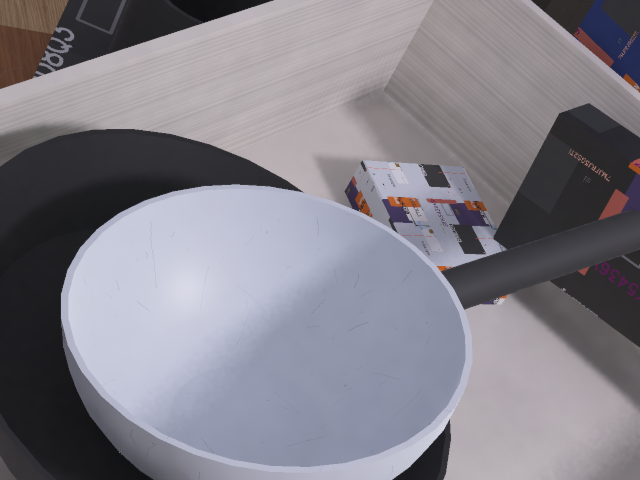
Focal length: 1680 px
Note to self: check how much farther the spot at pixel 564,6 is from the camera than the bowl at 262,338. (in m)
About 1.768 meters
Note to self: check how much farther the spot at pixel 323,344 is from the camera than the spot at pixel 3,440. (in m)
About 0.118 meters
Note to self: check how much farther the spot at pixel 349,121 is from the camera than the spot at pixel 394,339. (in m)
About 0.305 meters
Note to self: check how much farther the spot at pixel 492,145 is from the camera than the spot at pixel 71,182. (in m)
About 0.290 meters
